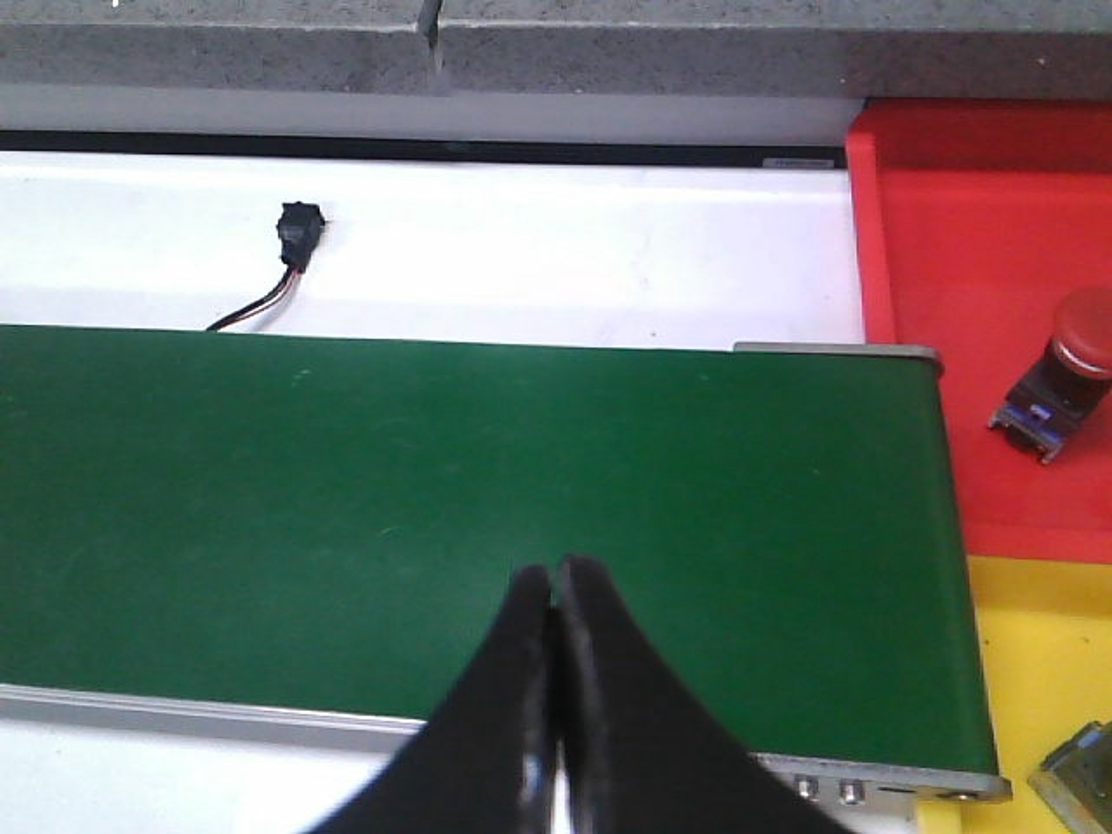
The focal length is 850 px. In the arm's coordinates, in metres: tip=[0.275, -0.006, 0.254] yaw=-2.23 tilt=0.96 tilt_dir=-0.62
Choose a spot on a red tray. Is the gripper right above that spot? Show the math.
Red tray: at (982, 198)
Going straight down, the gripper lands at: (610, 826)
Gap right in the picture ≈ 0.208 m
Gap up in the picture ≈ 0.297 m
Picture right, in the arm's axes = (cos(yaw), sin(yaw)) = (cos(-2.23), sin(-2.23)) = (-0.612, -0.790)
Picture up, in the arm's axes = (-sin(yaw), cos(yaw)) = (0.790, -0.612)
Move = gap right · picture right + gap up · picture up = 0.208 · (-0.612, -0.790) + 0.297 · (0.790, -0.612) = (0.107, -0.346) m
Goal = tip + move = (0.275, -0.006) + (0.107, -0.346) = (0.382, -0.352) m
Distance to move = √(0.107² + (-0.346)²) = 0.362 m
Lined up (within 0.02 m)? 0.362 ≥ 0.02, so no
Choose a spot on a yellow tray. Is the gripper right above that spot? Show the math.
Yellow tray: at (1045, 612)
Going straight down, the gripper lands at: (610, 826)
Gap right in the picture ≈ 0.171 m
Gap up in the picture ≈ 0.079 m
Picture right, in the arm's axes = (cos(yaw), sin(yaw)) = (cos(-2.23), sin(-2.23)) = (-0.612, -0.790)
Picture up, in the arm's axes = (-sin(yaw), cos(yaw)) = (0.790, -0.612)
Move = gap right · picture right + gap up · picture up = 0.171 · (-0.612, -0.790) + 0.079 · (0.790, -0.612) = (-0.042, -0.183) m
Goal = tip + move = (0.275, -0.006) + (-0.042, -0.183) = (0.233, -0.189) m
Distance to move = √((-0.042)² + (-0.183)²) = 0.188 m
Lined up (within 0.02 m)? 0.188 ≥ 0.02, so no
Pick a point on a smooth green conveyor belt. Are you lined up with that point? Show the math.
Smooth green conveyor belt: at (249, 520)
Going straight down, the gripper lands at: (610, 826)
Gap right in the picture ≈ -0.127 m
Gap up in the picture ≈ 0.103 m
Picture right, in the arm's axes = (cos(yaw), sin(yaw)) = (cos(-2.23), sin(-2.23)) = (-0.612, -0.790)
Picture up, in the arm's axes = (-sin(yaw), cos(yaw)) = (0.790, -0.612)
Move = gap right · picture right + gap up · picture up = -0.127 · (-0.612, -0.790) + 0.103 · (0.790, -0.612) = (0.159, 0.037) m
Goal = tip + move = (0.275, -0.006) + (0.159, 0.037) = (0.434, 0.031) m
Distance to move = √(0.159² + 0.037²) = 0.163 m
Lined up (within 0.02 m)? 0.163 ≥ 0.02, so no
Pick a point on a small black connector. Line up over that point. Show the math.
Small black connector: at (303, 221)
Going straight down, the gripper lands at: (610, 826)
Gap right in the picture ≈ -0.153 m
Gap up in the picture ≈ 0.308 m
Picture right, in the arm's axes = (cos(yaw), sin(yaw)) = (cos(-2.23), sin(-2.23)) = (-0.612, -0.790)
Picture up, in the arm's axes = (-sin(yaw), cos(yaw)) = (0.790, -0.612)
Move = gap right · picture right + gap up · picture up = -0.153 · (-0.612, -0.790) + 0.308 · (0.790, -0.612) = (0.337, -0.068) m
Goal = tip + move = (0.275, -0.006) + (0.337, -0.068) = (0.612, -0.074) m
Distance to move = √(0.337² + (-0.068)²) = 0.344 m
Lined up before the move (within 0.02 m)? 0.344 ≥ 0.02, so no
